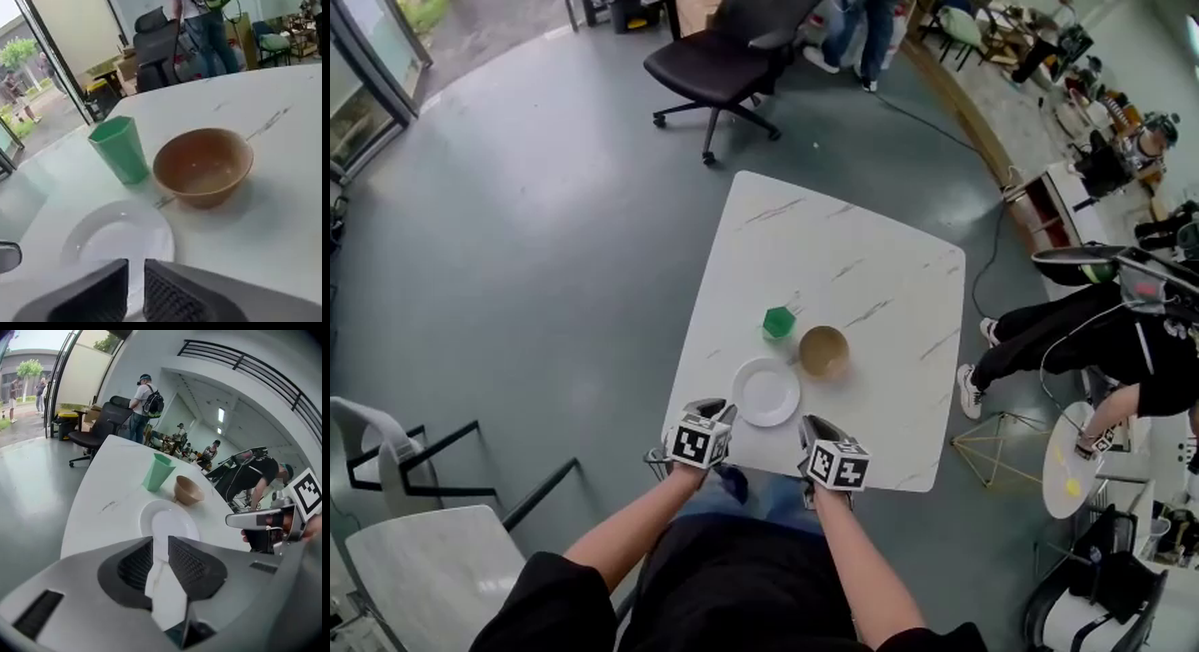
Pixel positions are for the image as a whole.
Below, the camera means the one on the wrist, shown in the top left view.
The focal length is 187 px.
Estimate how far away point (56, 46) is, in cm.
208.8
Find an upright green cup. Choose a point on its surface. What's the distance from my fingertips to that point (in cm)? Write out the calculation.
Where the fingertips would meet: at (127, 255), depth ≈ 10.7 cm
Upright green cup: at (118, 151), depth ≈ 25.0 cm
Forward = object depth − fingertip depth = 25.0 − 10.7 = 14.3 cm
Right of the fingertips ≈ -2.0 cm
Down from the fingertips ≈ -7.5 cm
Straight-line distance = √(forward² + right² + down²) = √(14.3² + (-2.0)² + (-7.5)²) = 16.3 cm
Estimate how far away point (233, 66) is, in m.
1.668
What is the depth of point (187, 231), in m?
0.204
